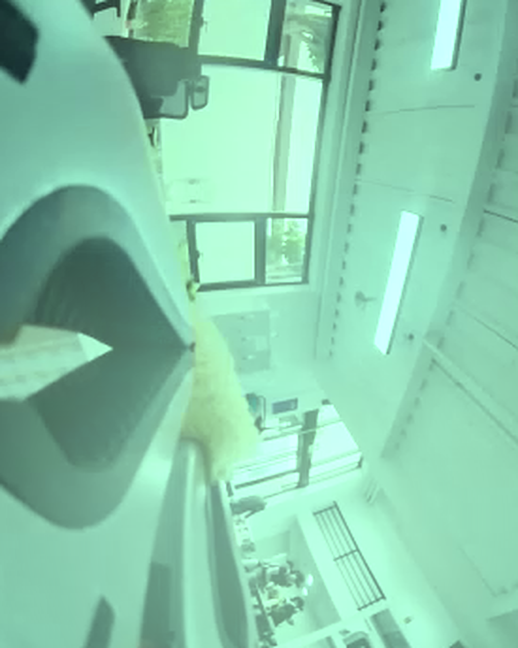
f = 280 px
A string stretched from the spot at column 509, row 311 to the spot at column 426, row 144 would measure five feet.
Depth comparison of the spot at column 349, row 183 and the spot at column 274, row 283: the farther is the spot at column 274, row 283.
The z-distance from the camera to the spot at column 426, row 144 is six feet.
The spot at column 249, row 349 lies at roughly twelve feet from the camera.
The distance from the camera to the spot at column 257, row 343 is twelve feet.
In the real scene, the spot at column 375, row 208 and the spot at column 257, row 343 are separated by seven feet, point to point.
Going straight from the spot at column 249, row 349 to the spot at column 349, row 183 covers eight feet.
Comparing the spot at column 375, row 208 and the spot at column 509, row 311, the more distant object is the spot at column 375, row 208.
